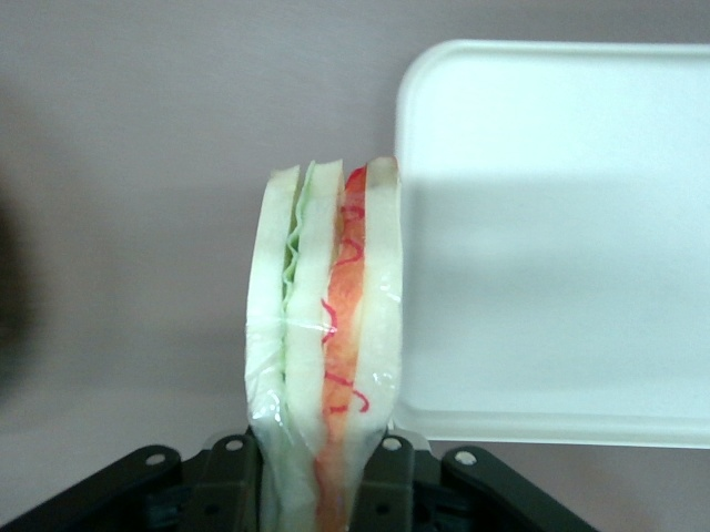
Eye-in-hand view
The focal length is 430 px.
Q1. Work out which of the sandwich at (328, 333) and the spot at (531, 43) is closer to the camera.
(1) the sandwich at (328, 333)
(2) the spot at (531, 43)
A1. (1)

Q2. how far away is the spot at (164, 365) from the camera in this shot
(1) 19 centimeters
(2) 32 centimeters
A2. (2)

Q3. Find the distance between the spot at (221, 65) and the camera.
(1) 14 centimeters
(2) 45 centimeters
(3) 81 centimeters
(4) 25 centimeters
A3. (4)

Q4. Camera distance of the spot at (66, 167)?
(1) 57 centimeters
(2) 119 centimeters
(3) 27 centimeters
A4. (3)

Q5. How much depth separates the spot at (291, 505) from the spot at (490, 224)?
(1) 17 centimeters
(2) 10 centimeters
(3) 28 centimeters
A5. (1)

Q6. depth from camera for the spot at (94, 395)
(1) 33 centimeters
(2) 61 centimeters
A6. (1)

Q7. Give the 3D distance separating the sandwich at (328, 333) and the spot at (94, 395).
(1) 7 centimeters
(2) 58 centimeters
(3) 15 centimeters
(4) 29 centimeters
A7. (4)

